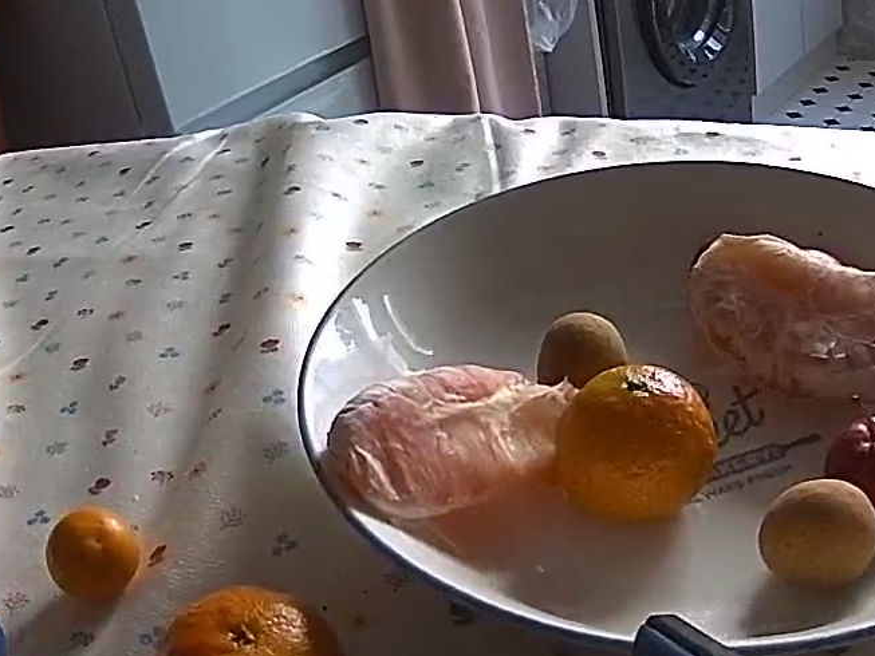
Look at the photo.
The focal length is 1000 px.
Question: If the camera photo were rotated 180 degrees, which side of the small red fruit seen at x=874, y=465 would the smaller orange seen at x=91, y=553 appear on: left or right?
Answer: right

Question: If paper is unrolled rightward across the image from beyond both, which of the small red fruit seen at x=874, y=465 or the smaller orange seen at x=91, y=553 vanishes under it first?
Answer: the smaller orange

